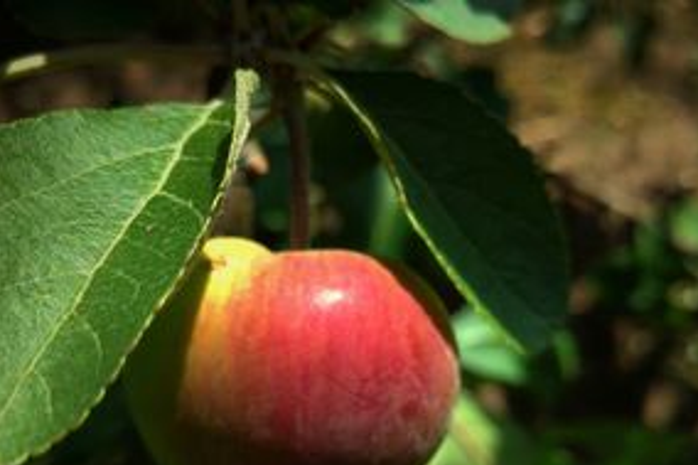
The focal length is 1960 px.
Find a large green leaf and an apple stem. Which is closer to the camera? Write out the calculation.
Large green leaf: pixel (62, 264), depth ≈ 27.6 cm
Apple stem: pixel (298, 163), depth ≈ 32.6 cm
Comparison: 27.6 < 32.6
Closer: large green leaf
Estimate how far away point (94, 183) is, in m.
0.29
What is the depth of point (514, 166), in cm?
31.8
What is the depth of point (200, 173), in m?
0.29
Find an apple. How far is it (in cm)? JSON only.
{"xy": [293, 380], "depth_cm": 29.5}
